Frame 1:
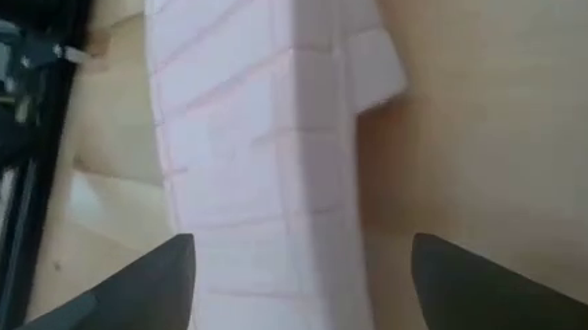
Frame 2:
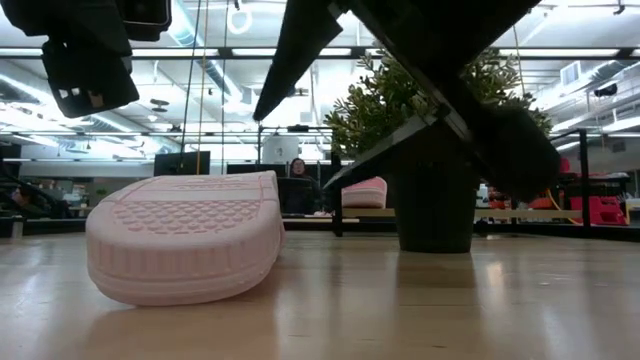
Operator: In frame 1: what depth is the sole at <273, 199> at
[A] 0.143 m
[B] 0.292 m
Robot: A
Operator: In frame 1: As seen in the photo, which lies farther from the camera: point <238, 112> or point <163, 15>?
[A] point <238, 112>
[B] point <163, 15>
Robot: B
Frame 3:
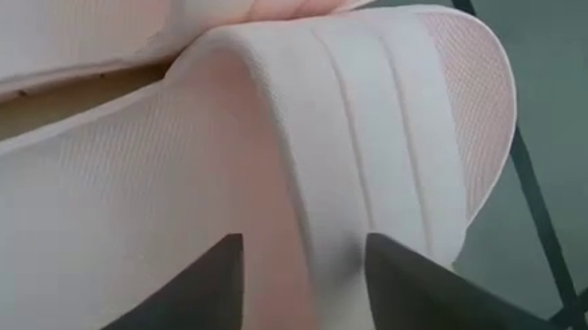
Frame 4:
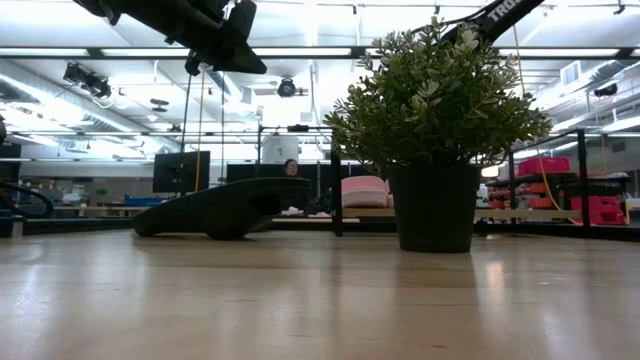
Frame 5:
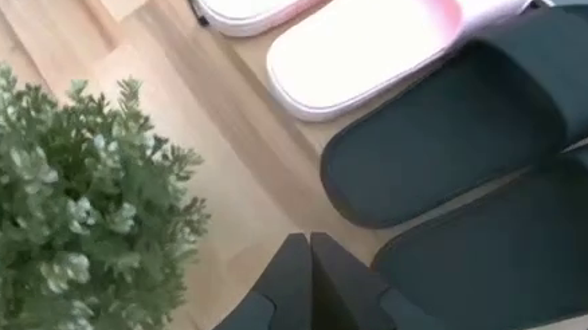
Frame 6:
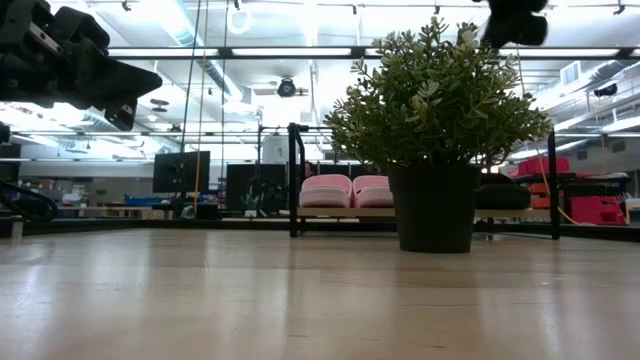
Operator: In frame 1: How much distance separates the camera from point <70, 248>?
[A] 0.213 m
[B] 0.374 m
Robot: B
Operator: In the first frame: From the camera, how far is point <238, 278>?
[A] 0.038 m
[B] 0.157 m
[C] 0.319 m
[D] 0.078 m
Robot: B
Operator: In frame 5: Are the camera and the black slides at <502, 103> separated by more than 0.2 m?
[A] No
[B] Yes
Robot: B
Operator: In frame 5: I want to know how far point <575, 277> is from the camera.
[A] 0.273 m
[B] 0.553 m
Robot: A
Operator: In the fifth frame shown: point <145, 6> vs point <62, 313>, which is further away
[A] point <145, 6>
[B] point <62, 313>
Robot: A
